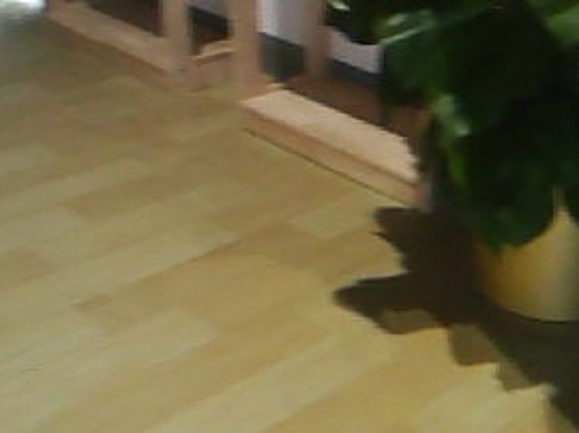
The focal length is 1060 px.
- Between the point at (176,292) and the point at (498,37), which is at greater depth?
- The point at (176,292) sits farther back.
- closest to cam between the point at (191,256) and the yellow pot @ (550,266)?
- The yellow pot @ (550,266) is closer.
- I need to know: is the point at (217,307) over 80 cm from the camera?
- Yes
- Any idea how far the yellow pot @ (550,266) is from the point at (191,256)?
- Roughly 84 cm in a straight line.
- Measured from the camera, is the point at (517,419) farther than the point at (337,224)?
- No
